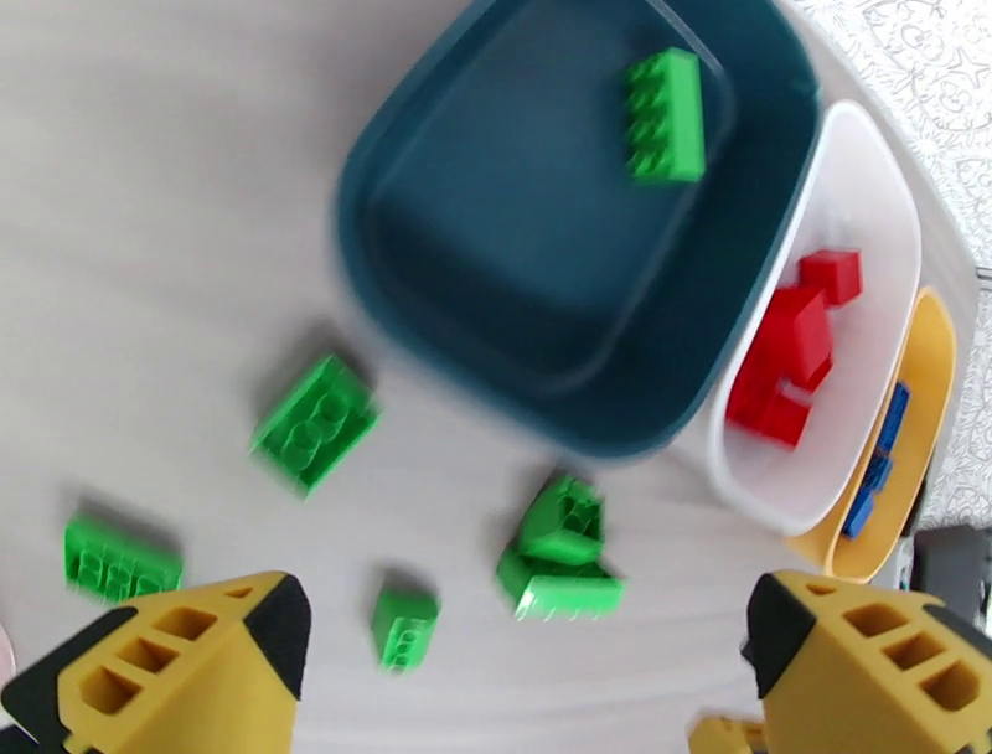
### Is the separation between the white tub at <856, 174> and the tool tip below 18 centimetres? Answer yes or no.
no

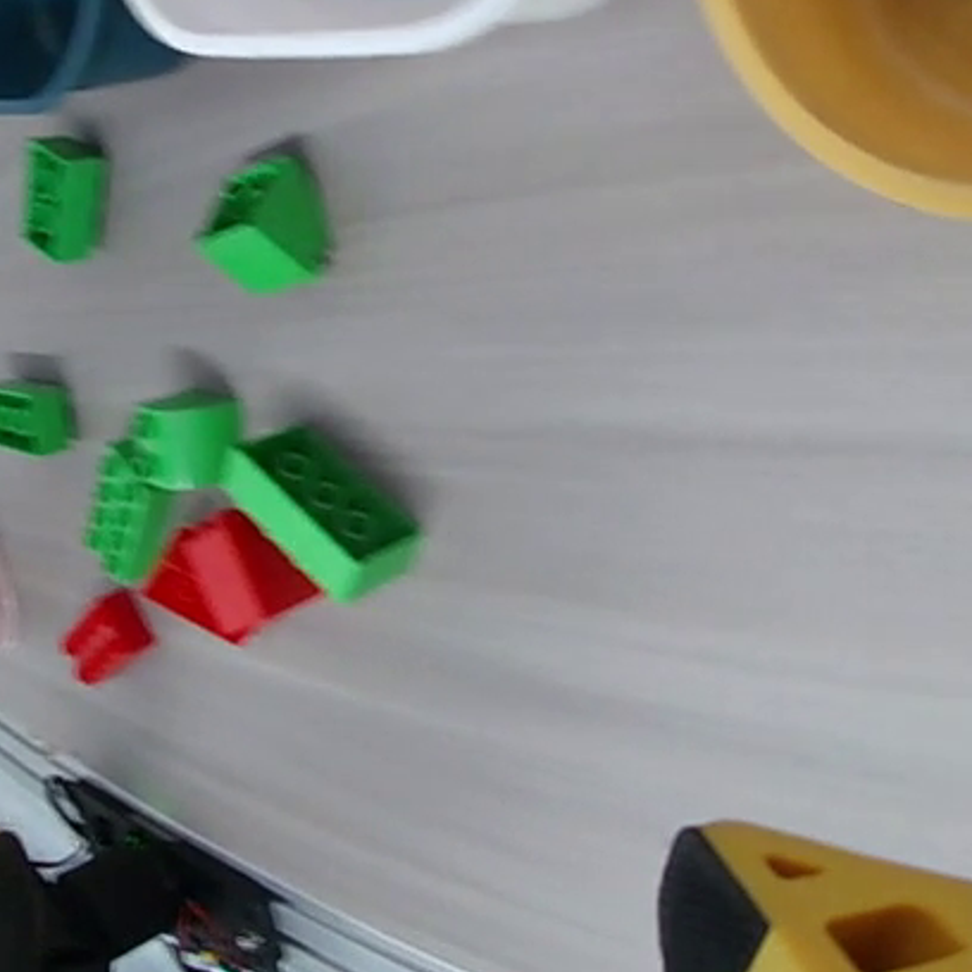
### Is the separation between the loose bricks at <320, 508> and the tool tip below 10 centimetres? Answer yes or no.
no

